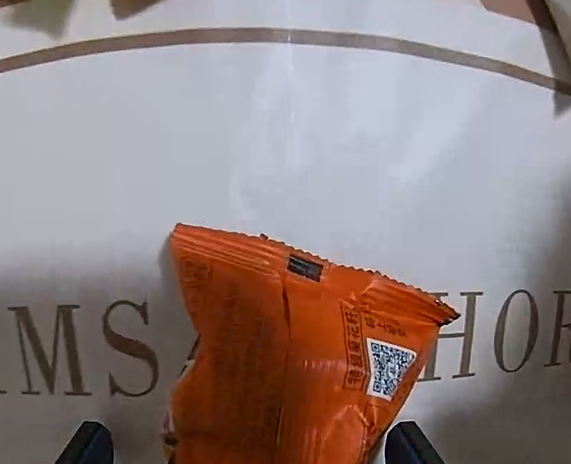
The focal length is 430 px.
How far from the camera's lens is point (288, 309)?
0.093 meters

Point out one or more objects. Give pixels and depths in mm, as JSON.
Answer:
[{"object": "orange snack packet", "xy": [278, 408], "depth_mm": 88}, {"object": "printed bench", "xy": [314, 129], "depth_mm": 110}]

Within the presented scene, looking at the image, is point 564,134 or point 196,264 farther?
point 564,134

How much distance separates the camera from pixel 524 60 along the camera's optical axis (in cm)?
11.9

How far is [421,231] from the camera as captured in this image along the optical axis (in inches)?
4.54

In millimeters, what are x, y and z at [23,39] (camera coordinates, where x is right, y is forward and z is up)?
(-72, 98, 60)

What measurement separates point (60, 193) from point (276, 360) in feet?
0.231

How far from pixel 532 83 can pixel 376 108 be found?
6.0cm

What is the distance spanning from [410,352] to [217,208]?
60 millimetres

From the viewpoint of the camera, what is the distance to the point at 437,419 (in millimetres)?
119

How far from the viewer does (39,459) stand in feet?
0.336

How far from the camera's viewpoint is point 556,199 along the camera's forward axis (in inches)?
4.81

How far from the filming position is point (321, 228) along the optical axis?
11.1cm

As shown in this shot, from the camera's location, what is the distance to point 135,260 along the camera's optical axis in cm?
10.5

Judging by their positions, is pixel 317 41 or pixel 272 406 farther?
pixel 317 41

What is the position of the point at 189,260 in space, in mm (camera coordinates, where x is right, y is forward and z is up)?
(-23, 99, -7)

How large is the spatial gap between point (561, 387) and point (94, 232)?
165 millimetres
